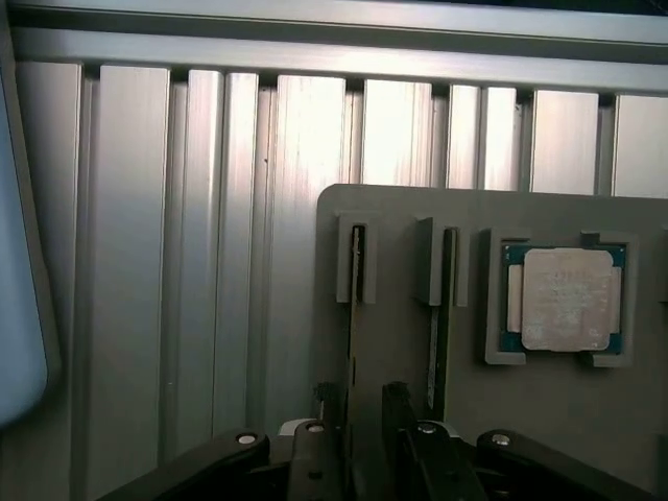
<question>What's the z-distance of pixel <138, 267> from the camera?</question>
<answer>7.3 in</answer>
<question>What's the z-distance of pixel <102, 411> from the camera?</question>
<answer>7.3 in</answer>
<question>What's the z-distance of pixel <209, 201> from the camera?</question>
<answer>7.4 in</answer>
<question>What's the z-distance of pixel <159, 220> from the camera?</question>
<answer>7.3 in</answer>
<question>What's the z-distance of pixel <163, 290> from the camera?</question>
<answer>7.4 in</answer>
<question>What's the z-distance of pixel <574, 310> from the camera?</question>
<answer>6.8 in</answer>
